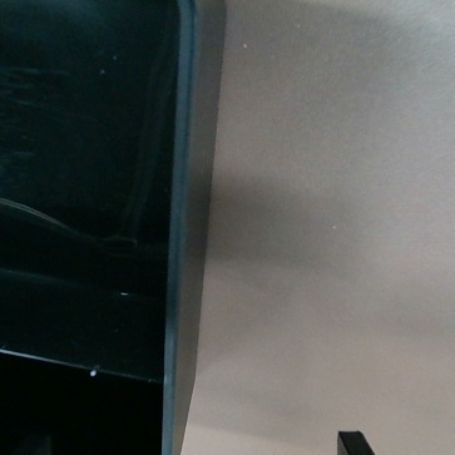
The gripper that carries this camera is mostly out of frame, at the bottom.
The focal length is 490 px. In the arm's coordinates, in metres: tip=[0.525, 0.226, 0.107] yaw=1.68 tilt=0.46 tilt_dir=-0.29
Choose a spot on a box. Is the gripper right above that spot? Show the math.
Box: pixel (19, 112)
Spot straight below the gripper: (241, 276)
Error right in the image ≈ -0.104 m
Error up in the image ≈ 0.083 m
Image right, in the arm's axes = (cos(yaw), sin(yaw)) = (cos(1.68), sin(1.68)) = (-0.109, 0.994)
Image up, in the arm's axes = (-sin(yaw), cos(yaw)) = (-0.994, -0.109)
Move = error right × image right + error up × image up = -0.104 × (-0.109, 0.994) + 0.083 × (-0.994, -0.109) = (-0.071, -0.112) m
New position = tip + move = (0.525, 0.226) + (-0.071, -0.112) = (0.454, 0.114) m
Length of the move = √((-0.071)² + (-0.112)²) = 0.133 m
Lined up (within 0.02 m)? 0.133 ≥ 0.02, so no
